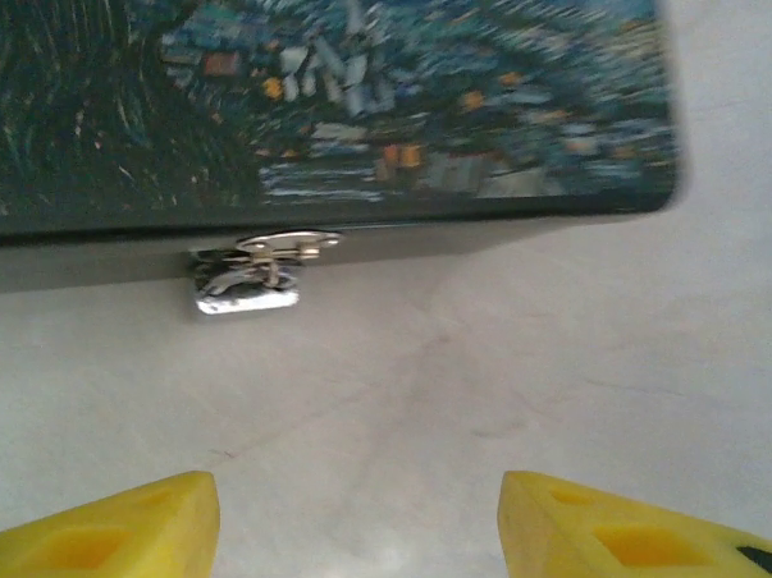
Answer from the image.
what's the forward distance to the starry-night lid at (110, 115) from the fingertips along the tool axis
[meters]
0.023 m

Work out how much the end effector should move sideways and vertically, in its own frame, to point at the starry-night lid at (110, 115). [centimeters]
left 4.2 cm and up 6.5 cm

